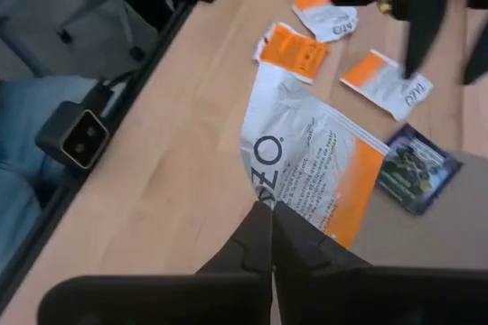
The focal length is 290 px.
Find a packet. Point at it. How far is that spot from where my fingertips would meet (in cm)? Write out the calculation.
Where the fingertips would meet: pixel (270, 213), depth: about 10.9 cm
Packet: pixel (373, 78), depth: about 32.2 cm
Forward = object depth - fingertip depth = 32.2 - 10.9 = 21.3 cm
Right of the fingertips: about 13.5 cm
Down from the fingertips: about -11.3 cm
Total distance = sqrt(forward^2 + right^2 + down^2) = sqrt(21.3^2 + 13.5^2 + (-11.3)^2) = 27.6 cm
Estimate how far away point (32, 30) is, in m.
1.440
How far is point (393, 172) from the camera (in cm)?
27.1
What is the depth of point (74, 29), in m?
1.435
